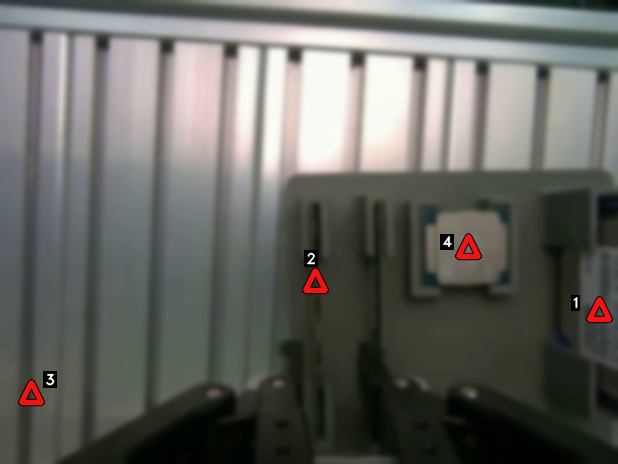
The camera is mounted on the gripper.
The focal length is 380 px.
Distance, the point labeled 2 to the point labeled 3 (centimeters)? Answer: 19.5 centimetres.
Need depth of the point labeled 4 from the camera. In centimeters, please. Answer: 22.0 centimetres.
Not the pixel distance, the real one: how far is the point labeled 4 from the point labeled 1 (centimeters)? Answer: 7.2 centimetres.
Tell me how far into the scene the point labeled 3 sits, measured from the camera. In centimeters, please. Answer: 23.9 centimetres.
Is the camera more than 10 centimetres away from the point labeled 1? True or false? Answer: True.
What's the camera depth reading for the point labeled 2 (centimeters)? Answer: 22.0 centimetres.
